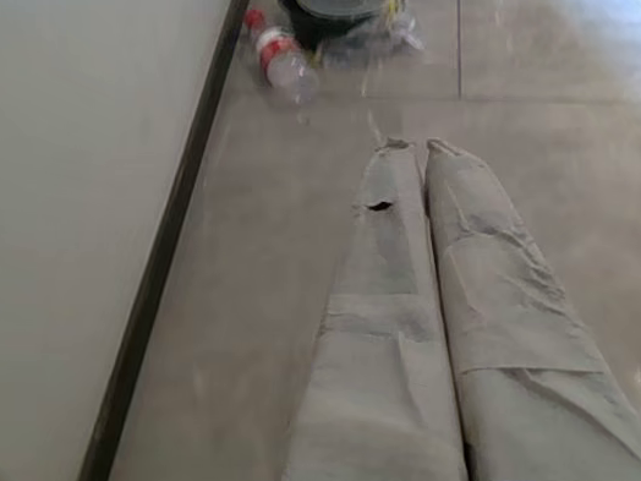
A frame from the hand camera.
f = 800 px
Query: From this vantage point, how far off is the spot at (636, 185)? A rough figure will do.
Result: 103 centimetres.
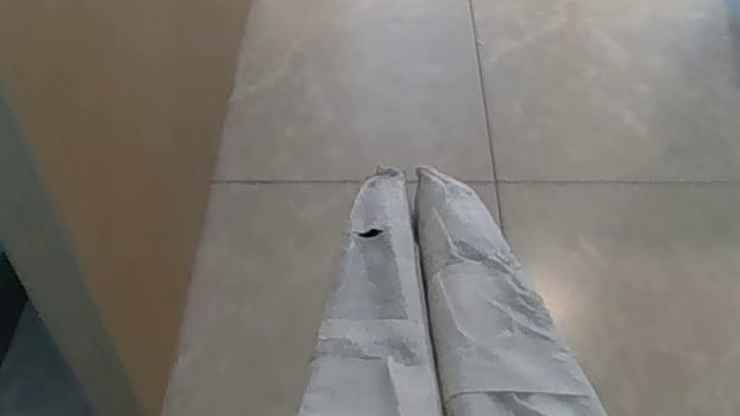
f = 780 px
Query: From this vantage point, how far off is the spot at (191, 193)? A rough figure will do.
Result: 98 centimetres.
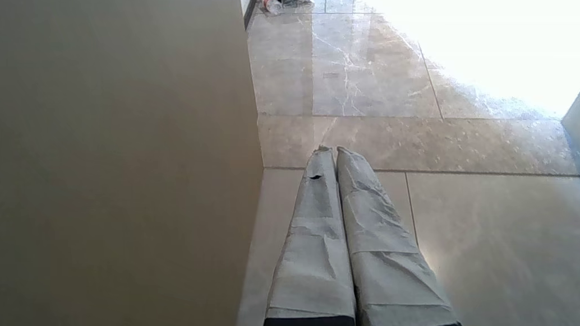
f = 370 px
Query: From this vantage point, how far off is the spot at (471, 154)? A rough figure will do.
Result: 106 centimetres.
